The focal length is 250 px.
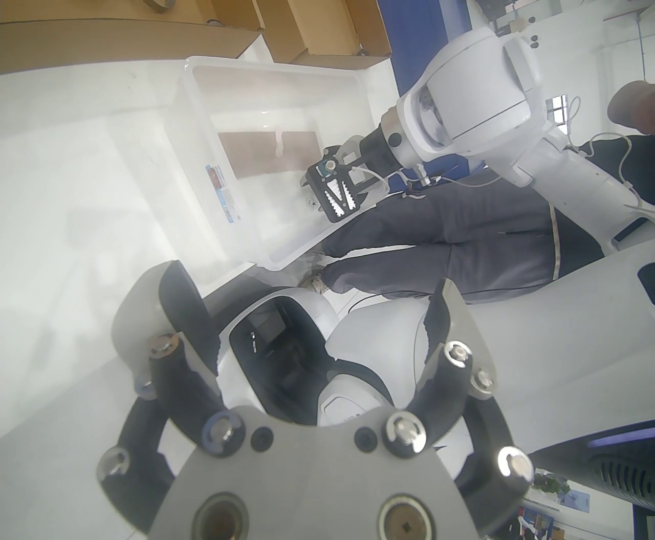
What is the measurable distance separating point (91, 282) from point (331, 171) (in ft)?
0.848

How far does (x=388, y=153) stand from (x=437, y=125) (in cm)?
5.9

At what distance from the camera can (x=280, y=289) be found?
907 millimetres

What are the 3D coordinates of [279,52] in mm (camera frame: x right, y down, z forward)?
(-59, -328, 355)

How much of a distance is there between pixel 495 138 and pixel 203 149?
0.282m

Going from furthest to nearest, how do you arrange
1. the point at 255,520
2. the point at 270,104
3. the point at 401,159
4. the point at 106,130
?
the point at 270,104, the point at 401,159, the point at 106,130, the point at 255,520

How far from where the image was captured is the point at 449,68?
22.3cm

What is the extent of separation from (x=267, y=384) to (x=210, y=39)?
79.8cm

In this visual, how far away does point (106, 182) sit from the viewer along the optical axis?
0.224 meters

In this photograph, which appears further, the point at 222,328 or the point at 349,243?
the point at 349,243

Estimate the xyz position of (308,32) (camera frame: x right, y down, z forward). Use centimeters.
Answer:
(-1.8, -43.3, 42.4)

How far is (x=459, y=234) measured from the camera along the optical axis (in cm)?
75.2

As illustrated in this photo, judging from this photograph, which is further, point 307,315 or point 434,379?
point 307,315

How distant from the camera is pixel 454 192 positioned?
0.751 m

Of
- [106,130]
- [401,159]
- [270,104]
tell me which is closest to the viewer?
[106,130]

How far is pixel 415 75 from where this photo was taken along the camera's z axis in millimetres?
712

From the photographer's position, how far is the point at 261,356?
2.621 feet

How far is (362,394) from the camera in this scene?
15.91 inches

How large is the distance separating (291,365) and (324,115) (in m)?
0.772

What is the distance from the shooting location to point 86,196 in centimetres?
21.4

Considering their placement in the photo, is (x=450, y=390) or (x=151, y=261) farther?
(x=151, y=261)

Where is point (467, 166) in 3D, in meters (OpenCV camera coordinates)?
(0.467, -0.321, 0.746)

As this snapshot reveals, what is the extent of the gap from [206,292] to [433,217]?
0.748 meters
